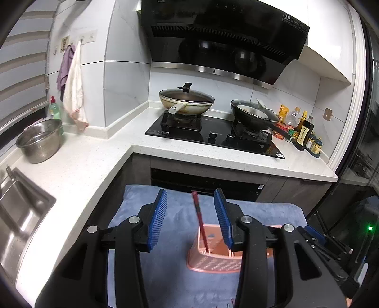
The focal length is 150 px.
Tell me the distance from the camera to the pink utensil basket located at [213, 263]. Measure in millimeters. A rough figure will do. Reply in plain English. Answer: Depth: 222 mm.
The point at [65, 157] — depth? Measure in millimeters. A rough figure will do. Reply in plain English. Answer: 436 mm, roughly.
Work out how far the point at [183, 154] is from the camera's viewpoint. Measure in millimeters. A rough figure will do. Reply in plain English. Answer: About 609 mm.
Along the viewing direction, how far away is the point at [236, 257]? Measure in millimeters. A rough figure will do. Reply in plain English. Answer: About 195 mm from the camera.
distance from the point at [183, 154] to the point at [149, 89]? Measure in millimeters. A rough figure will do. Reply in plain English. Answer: About 726 mm.
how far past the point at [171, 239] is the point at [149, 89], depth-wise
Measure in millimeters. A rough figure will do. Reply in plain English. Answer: Approximately 698 mm.
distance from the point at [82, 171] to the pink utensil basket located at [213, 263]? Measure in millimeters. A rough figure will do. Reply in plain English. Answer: I'd say 484 mm.
